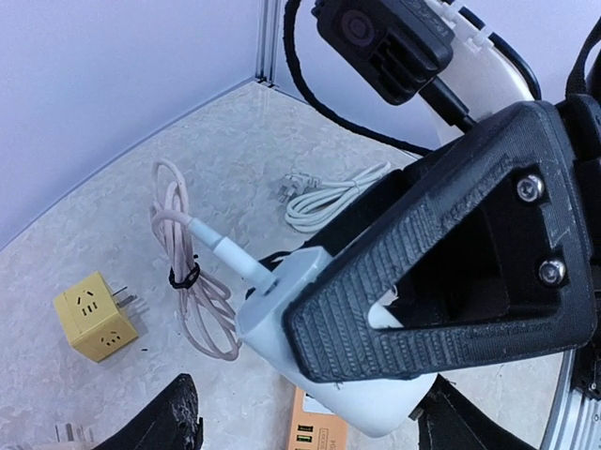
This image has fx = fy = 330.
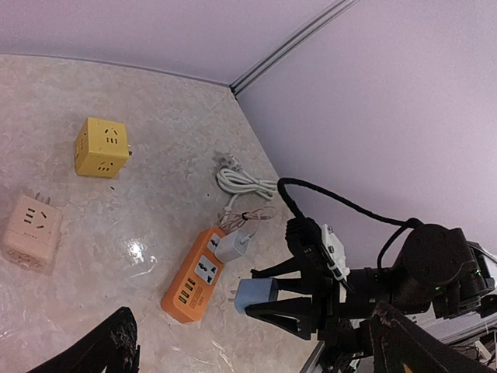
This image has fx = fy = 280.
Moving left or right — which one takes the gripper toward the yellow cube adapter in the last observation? left
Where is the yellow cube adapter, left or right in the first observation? left
